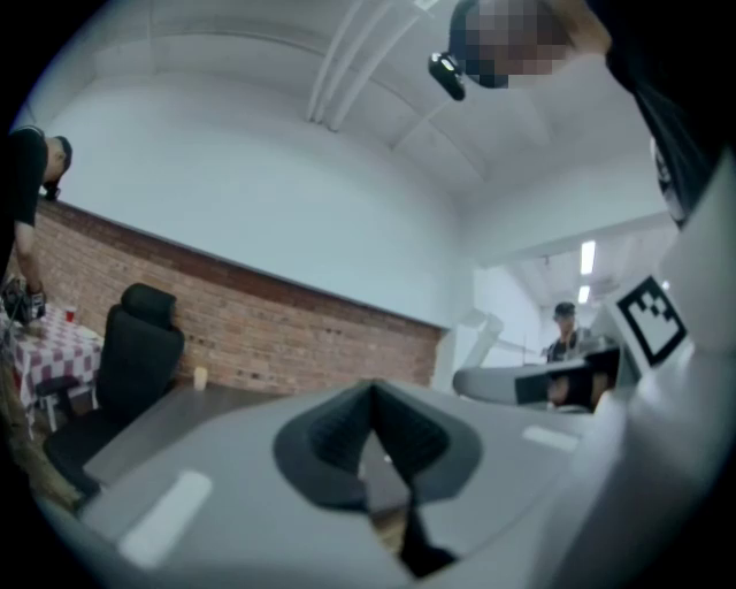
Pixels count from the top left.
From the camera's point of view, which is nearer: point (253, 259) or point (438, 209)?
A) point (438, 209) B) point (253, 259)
B)
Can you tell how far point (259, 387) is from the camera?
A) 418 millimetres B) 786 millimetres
B)
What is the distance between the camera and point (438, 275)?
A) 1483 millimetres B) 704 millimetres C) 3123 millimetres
A)
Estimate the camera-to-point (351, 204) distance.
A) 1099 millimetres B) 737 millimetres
A)
